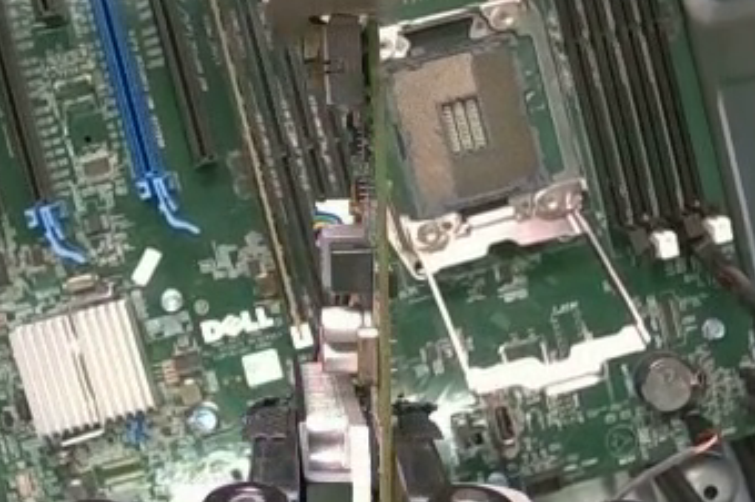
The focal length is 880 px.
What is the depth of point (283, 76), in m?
0.319
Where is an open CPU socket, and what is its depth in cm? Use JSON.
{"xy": [469, 105], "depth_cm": 32.3}
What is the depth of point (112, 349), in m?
0.314
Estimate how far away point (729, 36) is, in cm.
30.5
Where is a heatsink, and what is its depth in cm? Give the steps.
Location: (81, 365)
Opposite edges: (24, 384), (140, 353)
Apparent size = sqrt((140 - 24)^2 + (384 - 353)^2) = 120 px
Physical size ≈ 4.3 cm
Distance from the camera = focal length * physical size / apparent size = 880 * 4.3 / 120 = 31.5 cm
